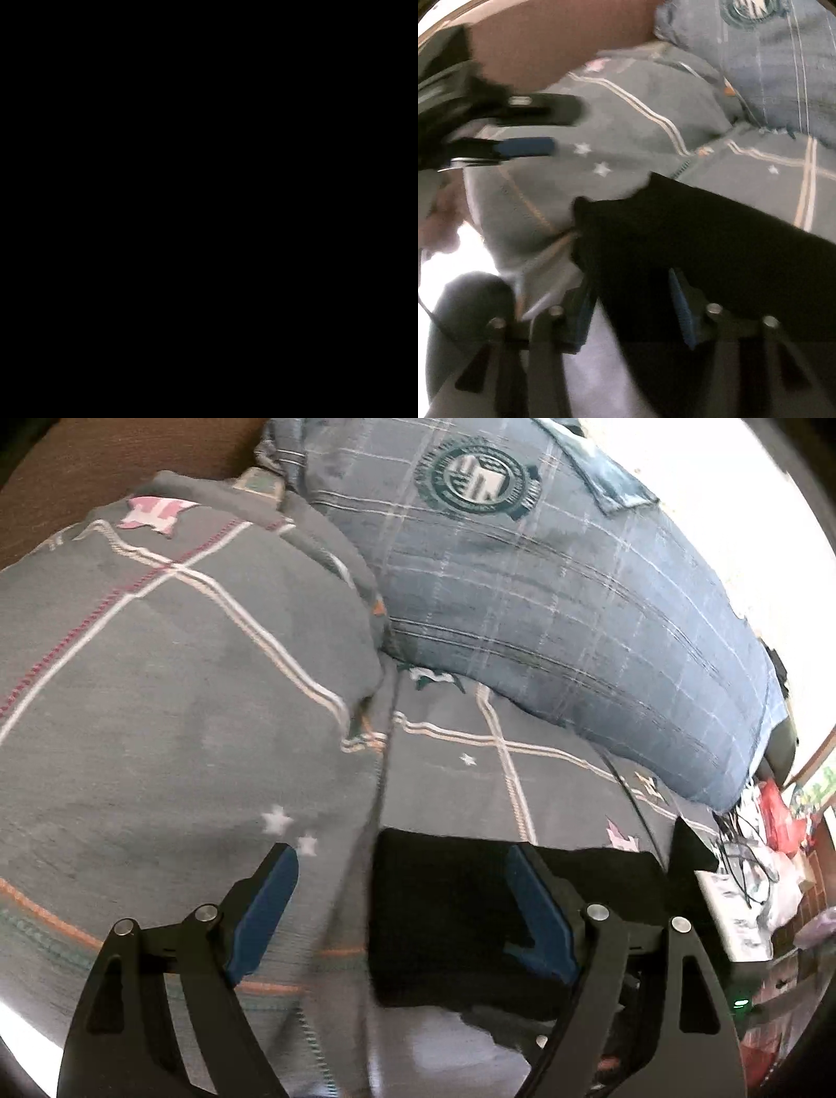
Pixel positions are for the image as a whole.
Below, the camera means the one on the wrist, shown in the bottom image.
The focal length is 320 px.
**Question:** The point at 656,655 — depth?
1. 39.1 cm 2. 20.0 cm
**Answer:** 1.

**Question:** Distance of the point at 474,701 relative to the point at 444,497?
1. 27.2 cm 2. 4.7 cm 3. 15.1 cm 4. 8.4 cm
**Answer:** 1.

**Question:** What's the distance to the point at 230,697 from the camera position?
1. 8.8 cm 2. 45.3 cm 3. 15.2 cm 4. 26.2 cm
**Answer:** 3.

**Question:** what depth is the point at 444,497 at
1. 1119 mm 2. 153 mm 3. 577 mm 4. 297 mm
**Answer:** 4.

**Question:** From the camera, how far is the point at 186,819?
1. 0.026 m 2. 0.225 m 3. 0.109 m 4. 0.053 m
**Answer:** 3.

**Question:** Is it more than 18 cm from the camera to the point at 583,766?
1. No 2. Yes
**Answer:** 2.

